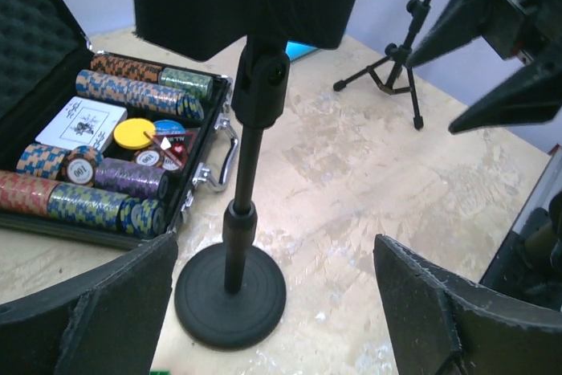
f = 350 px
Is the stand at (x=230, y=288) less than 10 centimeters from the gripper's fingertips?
No

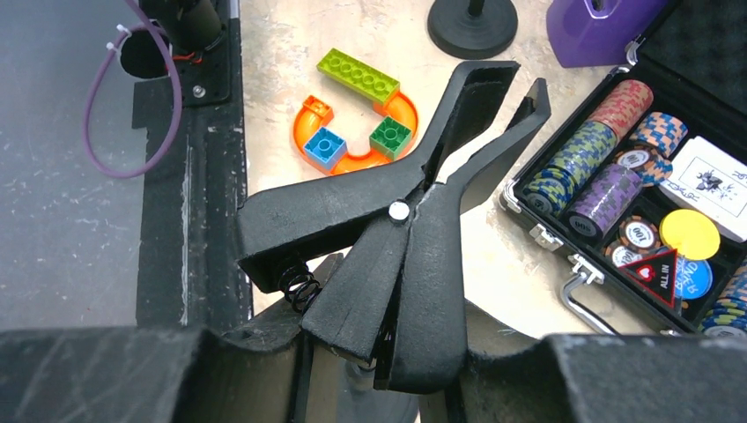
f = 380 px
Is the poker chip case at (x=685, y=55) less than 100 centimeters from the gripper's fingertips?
Yes

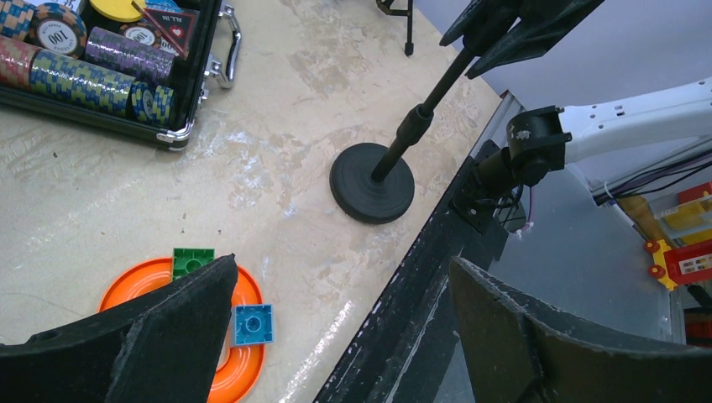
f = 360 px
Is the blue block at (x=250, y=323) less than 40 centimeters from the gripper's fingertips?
Yes

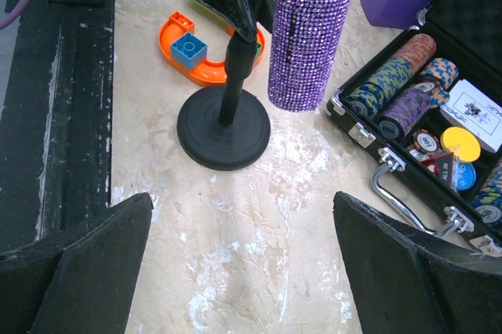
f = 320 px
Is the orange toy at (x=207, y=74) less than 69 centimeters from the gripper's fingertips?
Yes

